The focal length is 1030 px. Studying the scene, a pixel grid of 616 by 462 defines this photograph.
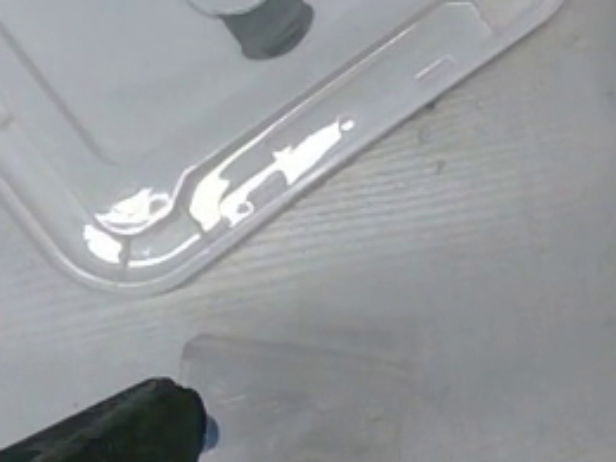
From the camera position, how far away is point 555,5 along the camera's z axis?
1.213 ft

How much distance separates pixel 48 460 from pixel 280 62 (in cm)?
27.6

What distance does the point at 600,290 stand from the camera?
0.373 m

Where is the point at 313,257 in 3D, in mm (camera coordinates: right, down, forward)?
(4, 10, 378)

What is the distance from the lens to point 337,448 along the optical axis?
0.376 m

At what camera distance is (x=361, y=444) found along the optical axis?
0.376m

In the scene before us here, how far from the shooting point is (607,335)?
0.372 metres

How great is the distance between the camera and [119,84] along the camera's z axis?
379mm

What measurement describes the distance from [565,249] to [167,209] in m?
0.143

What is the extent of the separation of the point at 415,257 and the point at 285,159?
0.058 metres

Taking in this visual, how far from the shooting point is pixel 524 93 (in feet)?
1.233

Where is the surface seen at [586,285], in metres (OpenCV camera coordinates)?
(0.104, 0.020, 0.373)

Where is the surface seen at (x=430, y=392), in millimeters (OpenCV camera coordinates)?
(45, 59, 375)

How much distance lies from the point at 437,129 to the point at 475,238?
0.042m

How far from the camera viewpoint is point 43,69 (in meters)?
0.381

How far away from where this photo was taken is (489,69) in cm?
37.7
